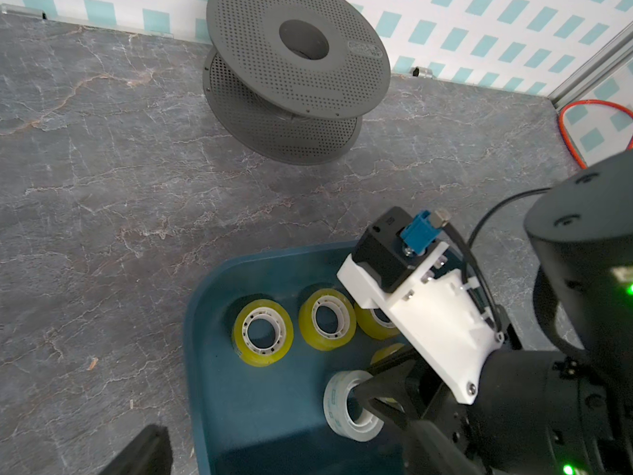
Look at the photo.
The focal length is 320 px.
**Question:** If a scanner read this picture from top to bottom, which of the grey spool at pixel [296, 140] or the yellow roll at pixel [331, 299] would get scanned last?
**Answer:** the yellow roll

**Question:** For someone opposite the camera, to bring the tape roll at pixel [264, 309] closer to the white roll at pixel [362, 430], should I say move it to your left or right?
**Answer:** left

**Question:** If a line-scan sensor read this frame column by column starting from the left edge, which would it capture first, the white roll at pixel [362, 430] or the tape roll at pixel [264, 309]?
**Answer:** the tape roll

